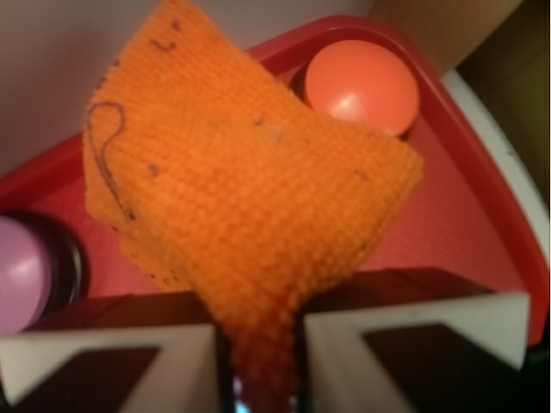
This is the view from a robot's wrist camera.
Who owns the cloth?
Can't tell from the photo

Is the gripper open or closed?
The gripper is mostly closed, with its jaws pinched around the cloth.

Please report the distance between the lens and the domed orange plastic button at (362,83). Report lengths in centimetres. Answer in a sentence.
From where the picture was taken, the domed orange plastic button at (362,83) is about 16.8 cm away.

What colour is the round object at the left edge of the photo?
Purple

